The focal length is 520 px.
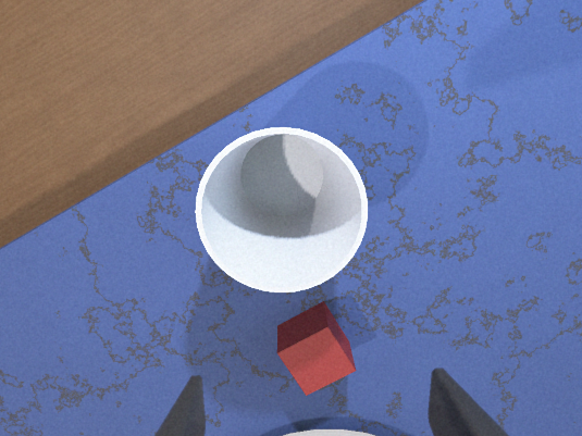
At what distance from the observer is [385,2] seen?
0.918 meters

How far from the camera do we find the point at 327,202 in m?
0.337

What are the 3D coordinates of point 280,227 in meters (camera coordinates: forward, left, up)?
(0.348, 0.007, -0.007)

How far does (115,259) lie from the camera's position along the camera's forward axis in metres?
0.378

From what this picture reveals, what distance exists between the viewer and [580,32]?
337 millimetres

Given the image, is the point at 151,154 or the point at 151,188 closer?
the point at 151,188

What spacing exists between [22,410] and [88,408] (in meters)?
0.053

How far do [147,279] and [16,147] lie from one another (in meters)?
0.745

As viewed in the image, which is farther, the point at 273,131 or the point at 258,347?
the point at 258,347

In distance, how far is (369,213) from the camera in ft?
1.216

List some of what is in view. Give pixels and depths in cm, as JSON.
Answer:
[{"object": "cup", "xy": [281, 210], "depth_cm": 36.5}, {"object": "block", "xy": [314, 348], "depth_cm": 35.6}]

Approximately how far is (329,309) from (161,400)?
0.507ft

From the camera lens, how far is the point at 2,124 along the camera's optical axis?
3.176 feet

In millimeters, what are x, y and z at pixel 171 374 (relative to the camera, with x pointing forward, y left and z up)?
(407, 94, -123)

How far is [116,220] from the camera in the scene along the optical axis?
369 mm

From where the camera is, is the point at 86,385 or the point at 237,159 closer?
the point at 237,159

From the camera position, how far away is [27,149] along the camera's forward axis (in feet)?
3.223

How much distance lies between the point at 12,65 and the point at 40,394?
73.3 cm
